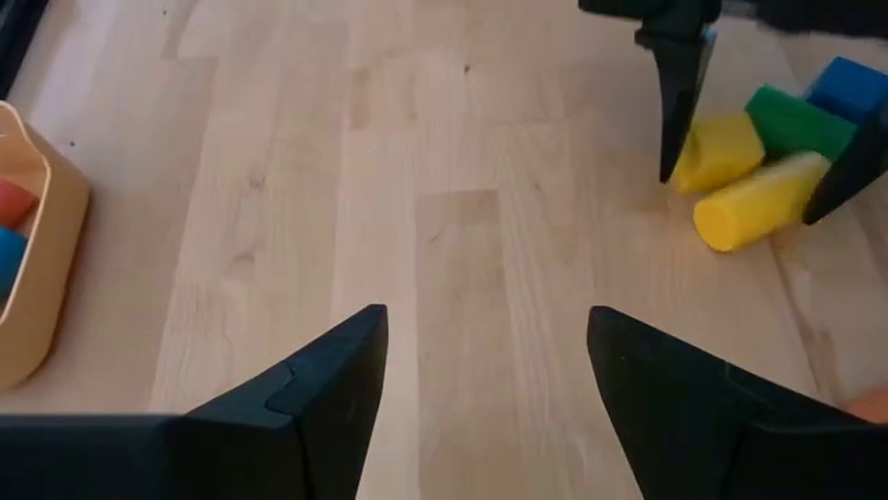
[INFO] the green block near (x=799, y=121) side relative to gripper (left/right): right
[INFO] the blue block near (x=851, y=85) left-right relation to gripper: right
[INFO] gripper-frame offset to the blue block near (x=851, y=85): 199 mm to the right, 59 mm up, 151 mm forward
